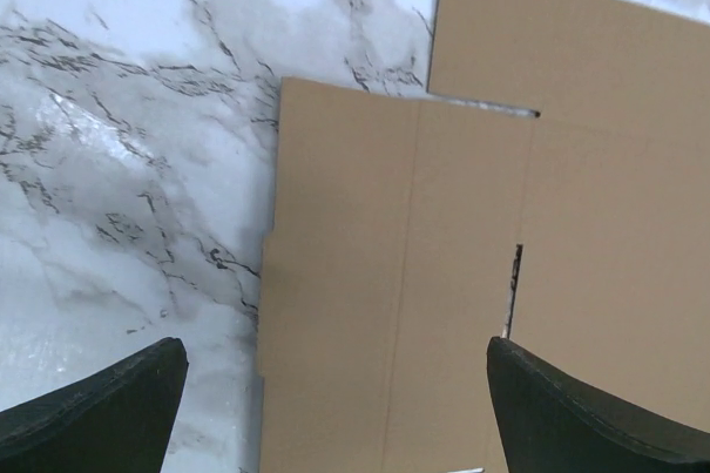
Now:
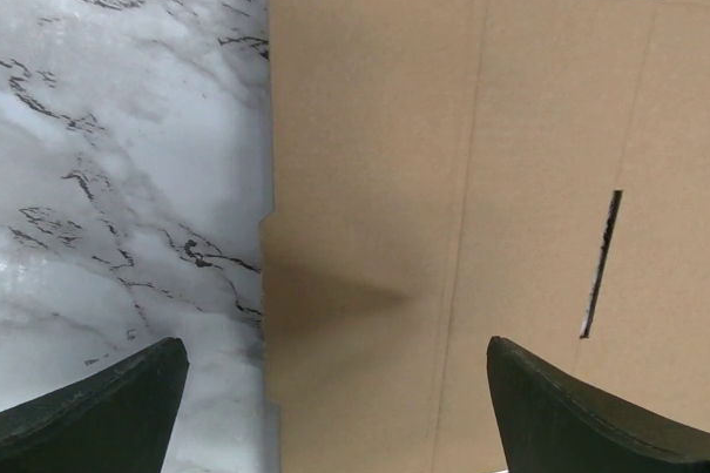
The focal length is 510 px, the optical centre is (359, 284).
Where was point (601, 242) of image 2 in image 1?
[510, 283]
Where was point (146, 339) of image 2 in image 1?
[173, 319]
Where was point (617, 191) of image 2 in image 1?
[519, 245]
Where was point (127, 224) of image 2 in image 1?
[174, 232]
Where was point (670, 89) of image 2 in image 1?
[554, 178]
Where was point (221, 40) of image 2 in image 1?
[252, 119]
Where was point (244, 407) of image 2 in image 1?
[237, 384]
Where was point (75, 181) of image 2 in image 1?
[145, 199]
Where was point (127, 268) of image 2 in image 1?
[169, 263]
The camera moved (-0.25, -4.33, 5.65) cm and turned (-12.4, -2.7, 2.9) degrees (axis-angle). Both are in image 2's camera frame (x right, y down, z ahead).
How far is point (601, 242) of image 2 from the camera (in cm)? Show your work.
Same point in image 1: (510, 283)
Lens distortion: small
Corrected for the turn = (510, 283) rotated by (12.4, 2.7, -2.9) degrees = (538, 161)
Parallax in y = 161 − 242 = -81 px
Pixels from centre = 161 − 284 = -123 px
Depth = (focal length × move down − pixels from centre × move ahead) / parallax = (510 × (-4.33) − (-123) × 5.65) / (-81) = (-2208.3 − (-694.95)) / (-81) = -1513.35 / (-81) = 18.7 cm
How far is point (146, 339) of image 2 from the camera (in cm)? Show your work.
Same point in image 1: (173, 319)
Lens distortion: small
Corrected for the turn = (173, 319) rotated by (12.4, 2.7, -2.9) degrees = (198, 217)
Parallax in y = 217 − 339 = -122 px
Pixels from centre = 217 − 284 = -67 px
Depth = (focal length × move down − pixels from centre × move ahead) / parallax = (510 × (-4.33) − (-67) × 5.65) / (-122) = (-2208.3 − (-378.55)) / (-122) = -1829.75 / (-122) = 15.0 cm
